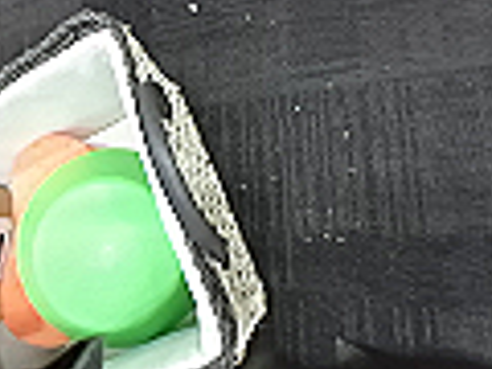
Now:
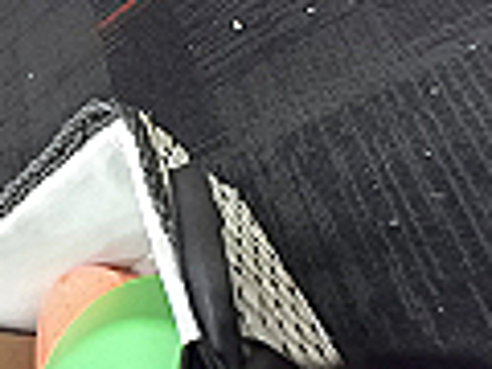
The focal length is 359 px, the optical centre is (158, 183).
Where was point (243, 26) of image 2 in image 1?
[198, 11]
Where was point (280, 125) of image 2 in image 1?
[197, 98]
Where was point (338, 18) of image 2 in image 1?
[261, 31]
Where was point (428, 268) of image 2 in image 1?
[252, 221]
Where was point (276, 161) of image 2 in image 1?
hidden
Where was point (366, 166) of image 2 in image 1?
[241, 145]
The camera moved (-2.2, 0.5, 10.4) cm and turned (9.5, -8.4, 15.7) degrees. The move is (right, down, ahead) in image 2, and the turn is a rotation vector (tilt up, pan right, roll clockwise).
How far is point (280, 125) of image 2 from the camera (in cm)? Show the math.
In image 1: (197, 98)
Lens distortion: small
Without the rotation = (197, 98) rotated by (-9.5, 8.4, -15.7) degrees = (233, 143)
Disparity in x = 233 - 280 = -47 px
Pixels from centre = 233 - 158 = 75 px
Depth = (focal length · move right - pixels from centre · move ahead) / disparity = (359 · (-2.2) - 75 · 10.4) / (-47) = (-789.8 - 780) / (-47) = -1569.8 / (-47) = 33.4 cm
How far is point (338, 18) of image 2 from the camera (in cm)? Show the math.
In image 1: (261, 31)
Lens distortion: small
Without the rotation = (261, 31) rotated by (-9.5, 8.4, -15.7) degrees = (275, 63)
Disparity in x = 275 - 338 = -63 px
Pixels from centre = 275 - 158 = 117 px
Depth = (focal length · move right - pixels from centre · move ahead) / disparity = (359 · (-2.2) - 117 · 10.4) / (-63) = (-789.8 - 1216.8) / (-63) = -2006.6 / (-63) = 31.9 cm
